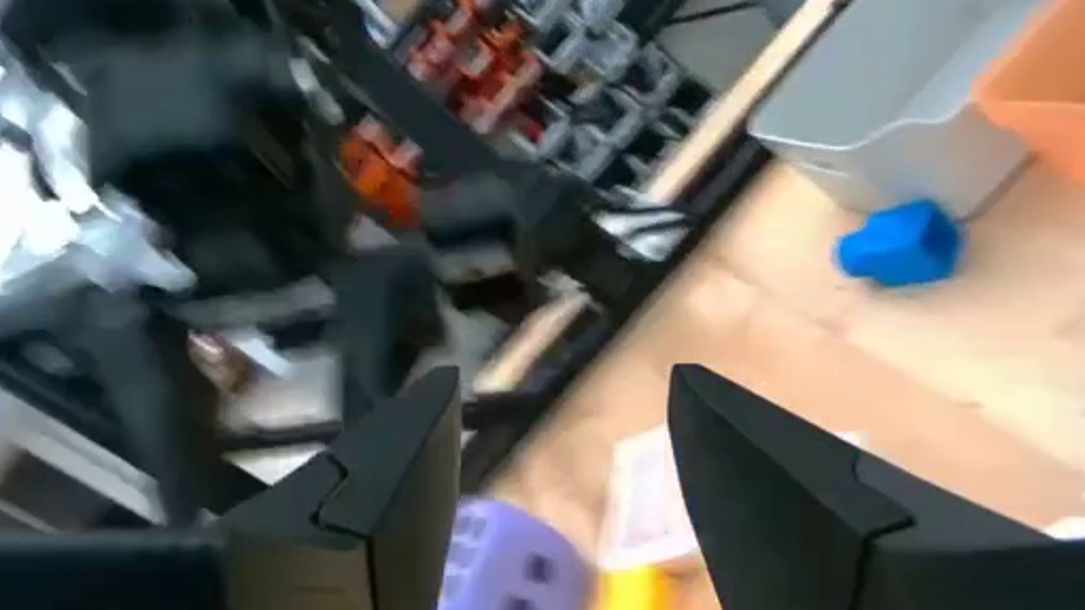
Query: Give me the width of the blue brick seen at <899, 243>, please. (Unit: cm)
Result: 4.4 centimetres.
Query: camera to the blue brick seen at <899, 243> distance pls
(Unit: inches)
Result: 14.3 inches.
